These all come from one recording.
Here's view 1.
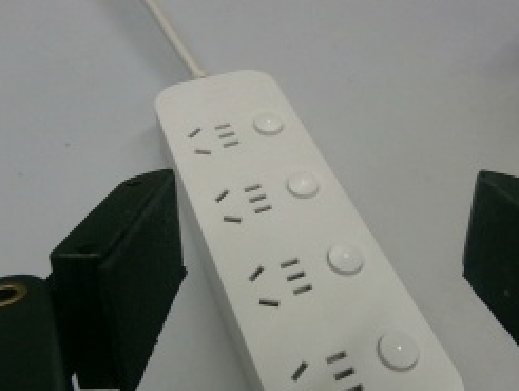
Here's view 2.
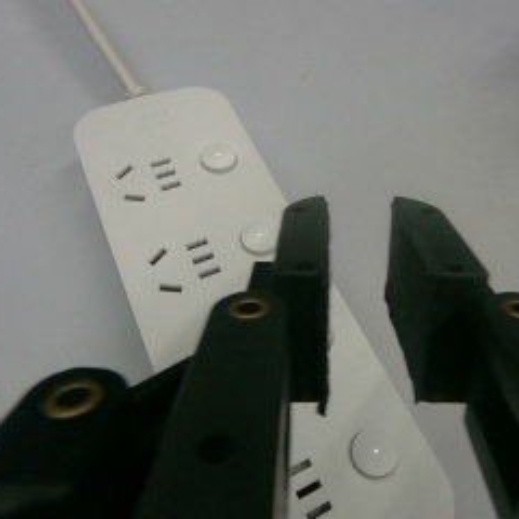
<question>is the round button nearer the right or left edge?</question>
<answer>right</answer>
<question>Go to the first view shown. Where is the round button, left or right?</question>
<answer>right</answer>
